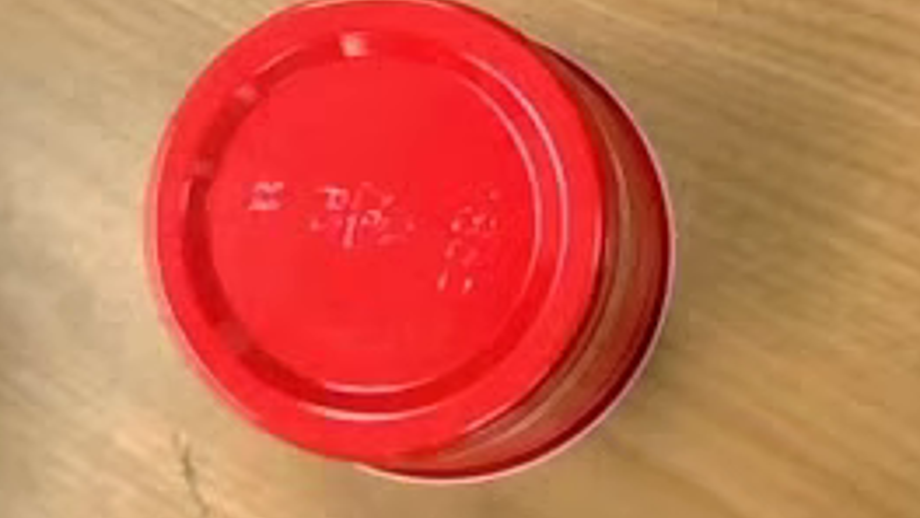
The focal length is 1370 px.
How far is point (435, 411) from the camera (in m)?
0.175
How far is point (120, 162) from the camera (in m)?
0.299
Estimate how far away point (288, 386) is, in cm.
17.7
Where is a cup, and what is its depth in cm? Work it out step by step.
Pixel: (411, 218)
Edges: (337, 455), (483, 17)
Apparent size = sqrt((483 - 337)**2 + (455 - 17)**2) = 462 px
Real size ~ 6.0 cm
Depth = focal length * real size / apparent size = 1370 * 6.0 / 462 = 17.8 cm
